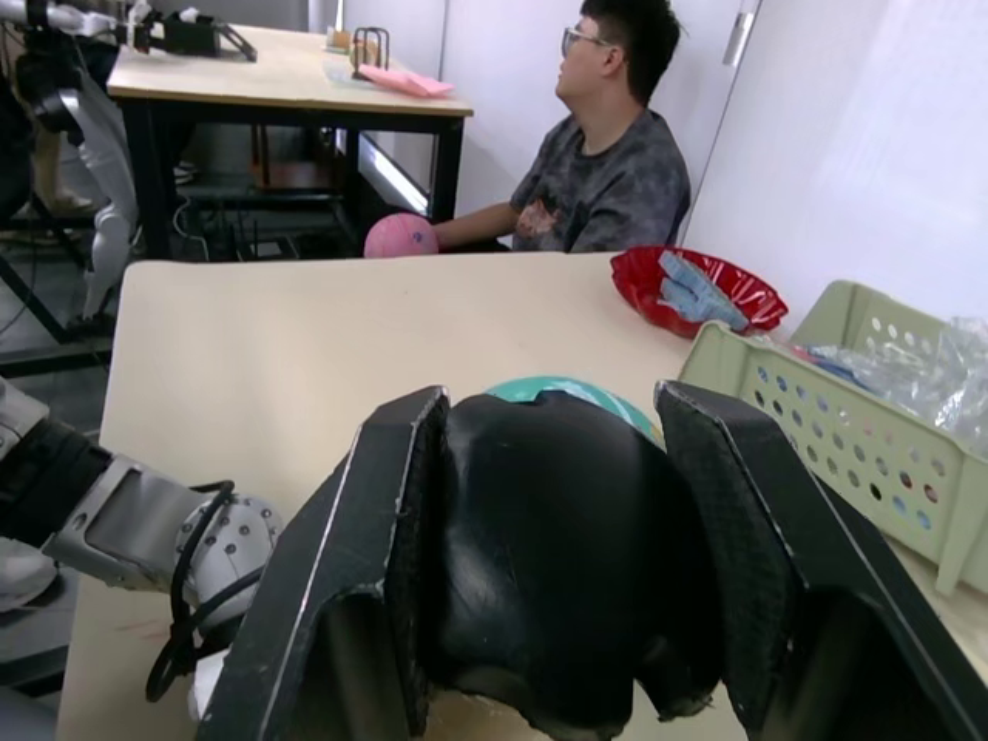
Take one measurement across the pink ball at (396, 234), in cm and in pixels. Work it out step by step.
Physical size ≈ 14.1 cm
Edge pixels: (368, 237), (434, 232)
Apparent size = sqrt((434 - 368)^2 + (237 - 232)^2) = 66 px
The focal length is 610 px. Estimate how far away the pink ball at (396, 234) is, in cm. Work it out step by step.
Depth = focal length * physical size / apparent size = 610 * 14.1 / 66 = 130.3 cm
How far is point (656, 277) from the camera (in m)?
0.849
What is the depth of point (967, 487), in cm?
42.5
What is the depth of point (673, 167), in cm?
109.9
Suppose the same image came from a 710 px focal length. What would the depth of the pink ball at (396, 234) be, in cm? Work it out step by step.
Depth = focal length * physical size / apparent size = 710 * 14.1 / 66 = 151.7 cm
